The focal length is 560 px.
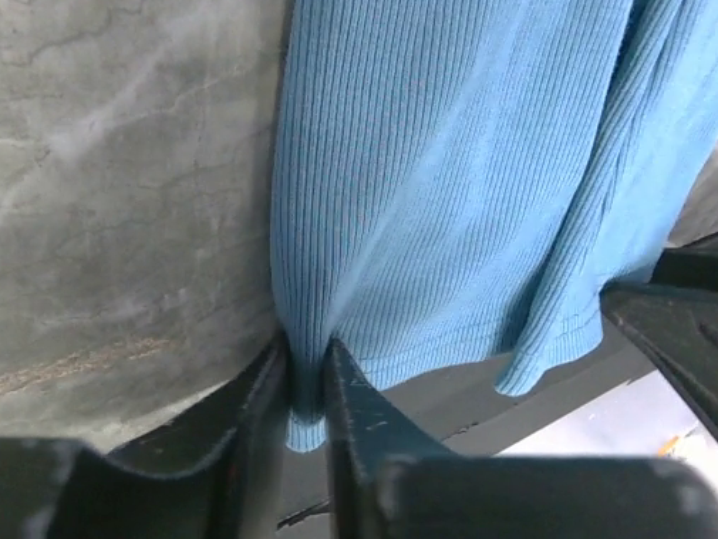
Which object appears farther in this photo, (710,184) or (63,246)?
(710,184)

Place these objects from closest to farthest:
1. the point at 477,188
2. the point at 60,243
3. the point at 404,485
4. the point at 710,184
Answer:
the point at 404,485
the point at 60,243
the point at 477,188
the point at 710,184

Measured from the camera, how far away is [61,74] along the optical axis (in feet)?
0.262

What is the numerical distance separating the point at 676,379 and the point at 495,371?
0.218 ft

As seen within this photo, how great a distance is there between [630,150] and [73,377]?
15.4 cm

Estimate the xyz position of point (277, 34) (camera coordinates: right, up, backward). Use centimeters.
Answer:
(-1.4, 4.0, -9.6)

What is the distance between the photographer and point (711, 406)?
0.686ft

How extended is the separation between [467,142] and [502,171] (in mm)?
18

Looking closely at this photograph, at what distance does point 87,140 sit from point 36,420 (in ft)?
0.222

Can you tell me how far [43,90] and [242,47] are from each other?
0.032 meters

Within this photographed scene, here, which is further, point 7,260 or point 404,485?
point 7,260

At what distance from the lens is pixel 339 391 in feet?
0.336

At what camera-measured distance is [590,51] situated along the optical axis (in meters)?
0.131

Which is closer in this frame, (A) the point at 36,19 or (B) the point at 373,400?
(A) the point at 36,19

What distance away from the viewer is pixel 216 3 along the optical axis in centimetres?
8.7

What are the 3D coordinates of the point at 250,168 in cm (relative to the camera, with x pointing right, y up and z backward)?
(-2.1, 2.0, -10.9)

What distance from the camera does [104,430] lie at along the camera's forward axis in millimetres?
131

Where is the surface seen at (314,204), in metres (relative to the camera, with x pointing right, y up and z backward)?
(-0.009, 0.013, -0.113)

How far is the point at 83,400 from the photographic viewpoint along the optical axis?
12.2 cm

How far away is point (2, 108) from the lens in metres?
0.078

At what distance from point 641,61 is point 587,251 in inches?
2.15

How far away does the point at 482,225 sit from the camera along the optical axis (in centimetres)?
14.7

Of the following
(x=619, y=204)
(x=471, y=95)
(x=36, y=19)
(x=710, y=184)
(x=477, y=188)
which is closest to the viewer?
(x=36, y=19)
